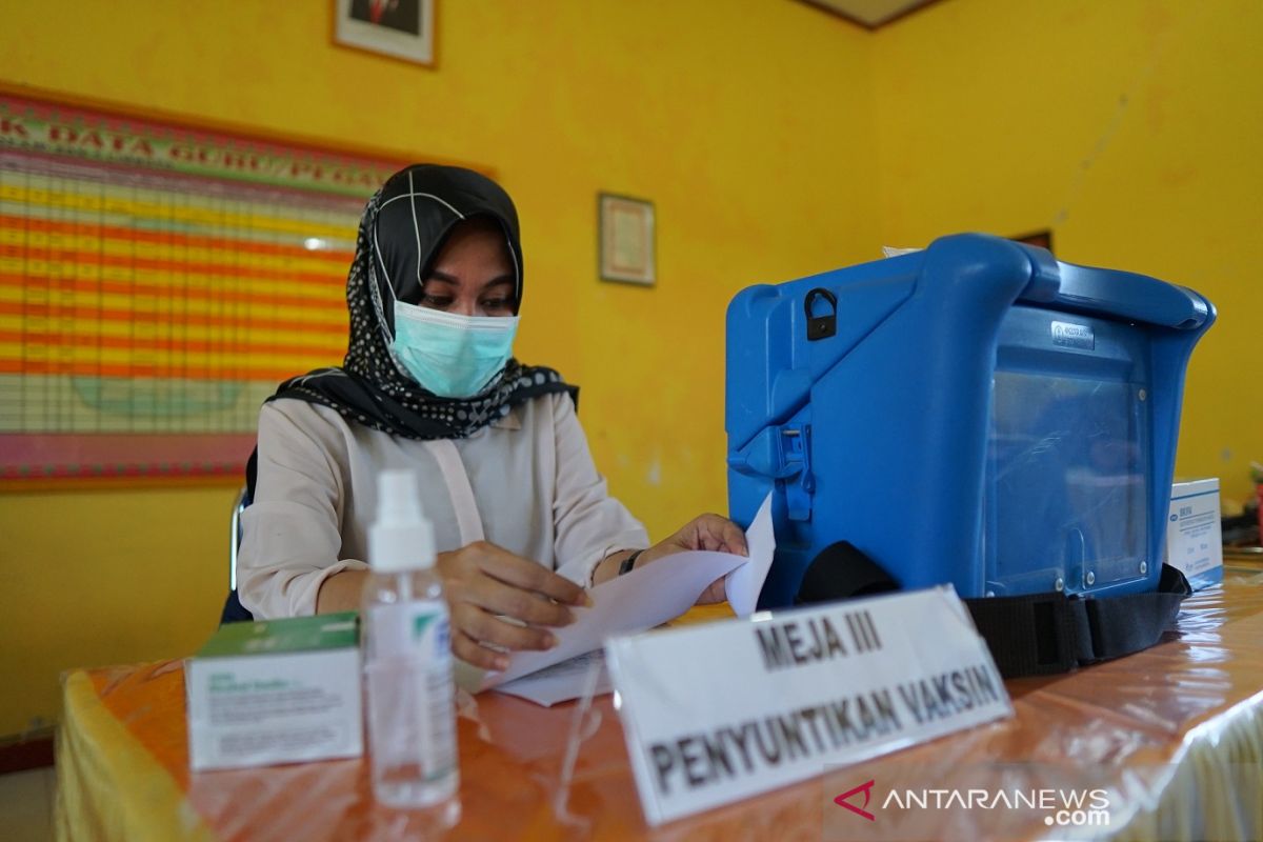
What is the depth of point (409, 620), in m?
0.437
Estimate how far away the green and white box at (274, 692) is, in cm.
50.1
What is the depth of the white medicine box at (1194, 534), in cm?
115.0
